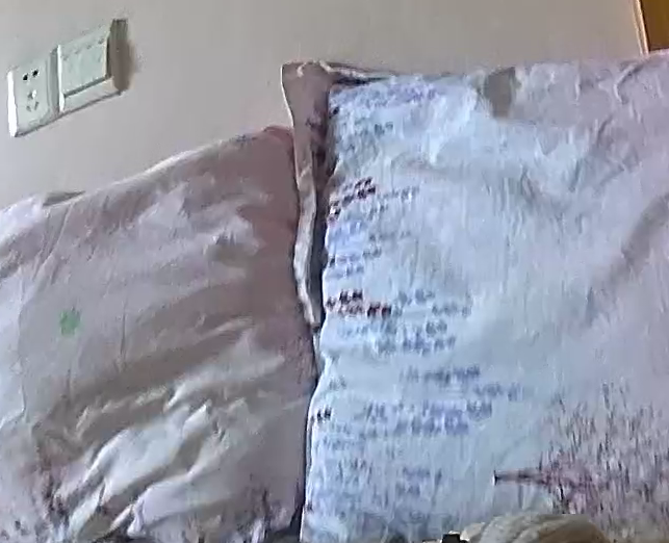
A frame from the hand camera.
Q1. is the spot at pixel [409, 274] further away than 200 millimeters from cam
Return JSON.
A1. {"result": true}

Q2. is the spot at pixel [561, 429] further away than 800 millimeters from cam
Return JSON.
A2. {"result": false}

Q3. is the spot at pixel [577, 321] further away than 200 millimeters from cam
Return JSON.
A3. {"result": true}

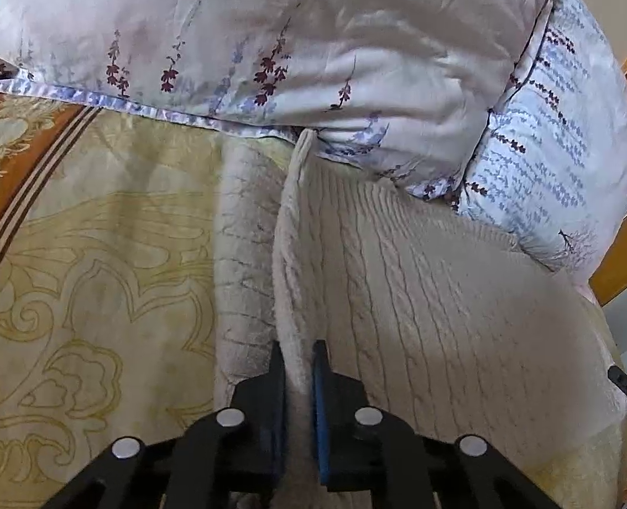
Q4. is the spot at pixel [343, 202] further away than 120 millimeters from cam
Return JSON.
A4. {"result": true}

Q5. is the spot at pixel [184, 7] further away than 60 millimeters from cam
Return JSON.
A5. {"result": true}

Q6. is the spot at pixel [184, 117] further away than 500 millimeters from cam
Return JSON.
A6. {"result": false}

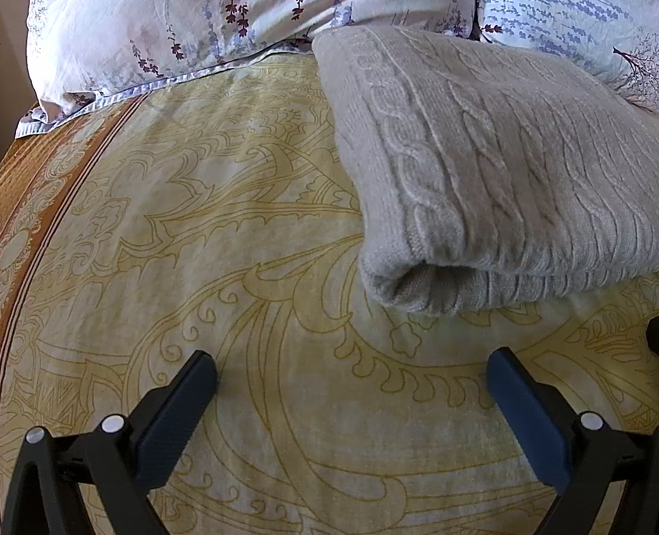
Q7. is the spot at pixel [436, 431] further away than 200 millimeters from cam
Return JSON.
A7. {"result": false}

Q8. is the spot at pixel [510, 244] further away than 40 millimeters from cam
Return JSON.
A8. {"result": true}

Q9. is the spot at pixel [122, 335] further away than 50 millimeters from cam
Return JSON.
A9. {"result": true}

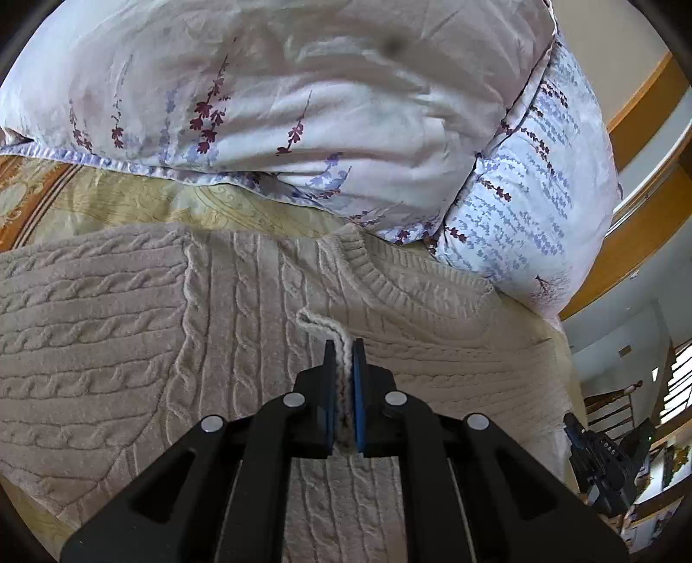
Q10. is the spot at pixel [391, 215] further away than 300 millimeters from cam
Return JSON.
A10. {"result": false}

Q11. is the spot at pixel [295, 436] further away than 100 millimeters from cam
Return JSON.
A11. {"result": false}

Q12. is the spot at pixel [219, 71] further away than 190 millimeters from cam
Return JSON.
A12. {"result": false}

